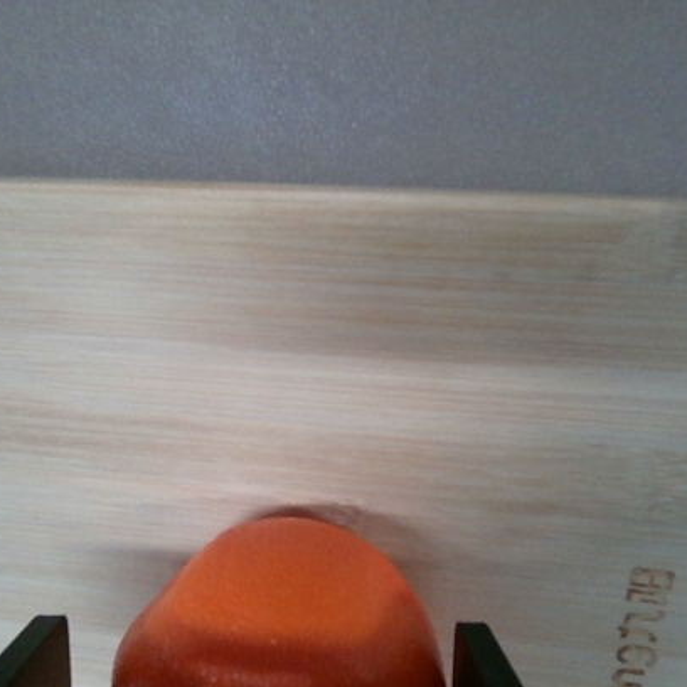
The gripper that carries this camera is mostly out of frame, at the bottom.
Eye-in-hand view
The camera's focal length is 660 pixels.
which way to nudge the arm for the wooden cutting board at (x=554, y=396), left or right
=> right
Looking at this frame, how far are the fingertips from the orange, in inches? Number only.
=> 1.8
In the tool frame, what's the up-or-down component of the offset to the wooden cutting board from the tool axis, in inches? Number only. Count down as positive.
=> -2.6
